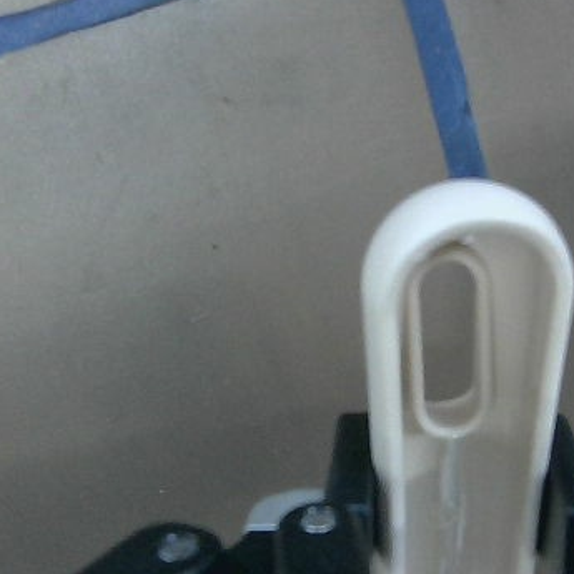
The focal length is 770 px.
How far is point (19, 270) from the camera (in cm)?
22.5
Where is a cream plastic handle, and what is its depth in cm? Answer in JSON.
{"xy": [461, 461], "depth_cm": 15.3}
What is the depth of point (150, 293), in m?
0.224
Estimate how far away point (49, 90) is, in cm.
21.3
